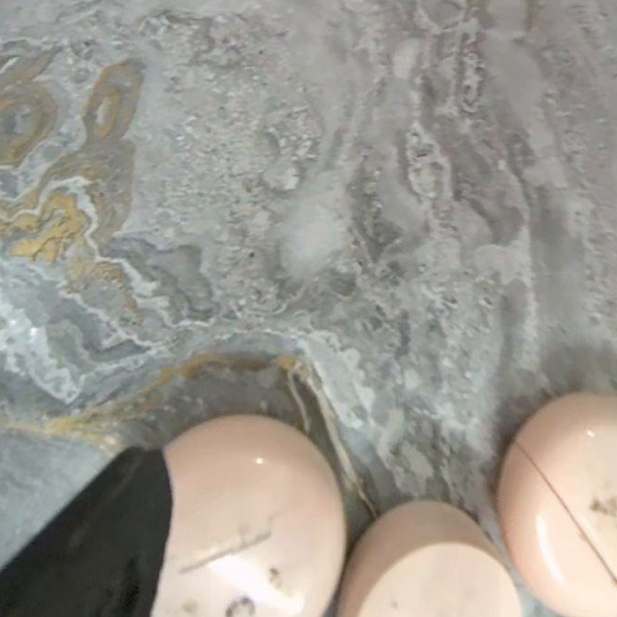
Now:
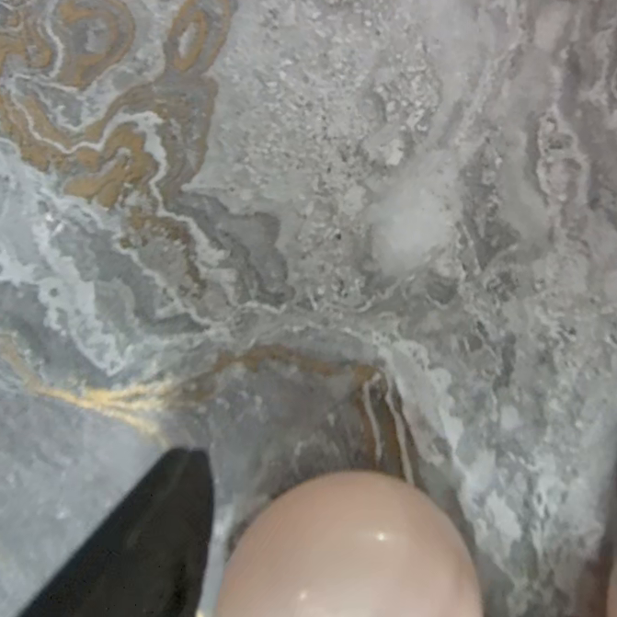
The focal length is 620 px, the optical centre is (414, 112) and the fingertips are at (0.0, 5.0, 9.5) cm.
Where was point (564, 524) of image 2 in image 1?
[466, 458]
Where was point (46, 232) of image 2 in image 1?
out of view
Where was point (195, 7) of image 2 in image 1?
[107, 84]
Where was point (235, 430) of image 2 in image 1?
[183, 430]
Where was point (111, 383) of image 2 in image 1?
[70, 410]
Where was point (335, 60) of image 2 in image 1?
[231, 111]
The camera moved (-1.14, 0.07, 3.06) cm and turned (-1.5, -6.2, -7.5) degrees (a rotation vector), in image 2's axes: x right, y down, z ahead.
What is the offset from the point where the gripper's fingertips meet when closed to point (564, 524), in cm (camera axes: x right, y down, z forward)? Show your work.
Same point in image 1: (466, 458)
Lens distortion: small
With the camera's turn undone = (466, 458) rotated by (1.5, 6.2, 7.5) degrees = (488, 449)
Disparity in x = 488 - 564 = -76 px
Pixels from centre = 488 - 414 = 74 px
Depth = (focal length × move right - pixels from centre × move ahead) / disparity = (620 × (-1.14) - 74 × 3.06) / (-76) = (-706.8 - 226.44) / (-76) = -933.24 / (-76) = 12.3 cm
Right of the camera ≈ 3.0 cm
Down from the camera ≈ 7.7 cm
From the fingertips = (right, down, depth) - fingertips = (3.0, 7.7, 12.3) - (0.0, 5.0, 9.5) = (3.0, 2.7, 2.8) cm
Between the fingers? no
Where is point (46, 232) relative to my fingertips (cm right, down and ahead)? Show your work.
Same point in image 1: out of view, so can't triangulate
Depth by eye ≈ 11.7 cm
Right of the camera ≈ -6.9 cm
Down from the camera ≈ 2.1 cm
From the fingertips = (right, down, depth) - fingertips = (-6.9, 2.1, 11.7) - (0.0, 5.0, 9.5) = (-6.9, -2.9, 2.2) cm
Between the fingers? no
